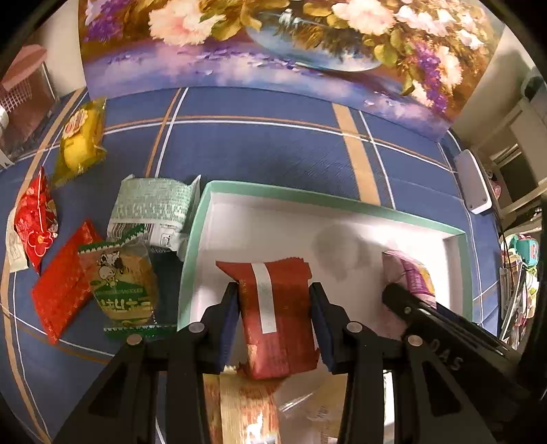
Compute the depth of the spot at 139,285 in camera coordinates.
=> 10.6 centimetres
Depth reading at the spot at 200,63?
=> 17.7 centimetres
Looking from the camera, how much further away is the spot at 294,84 than the spot at 185,158?
=> 4.5 centimetres
What distance separates the spot at 167,331 from the camera?
=> 12.1 centimetres
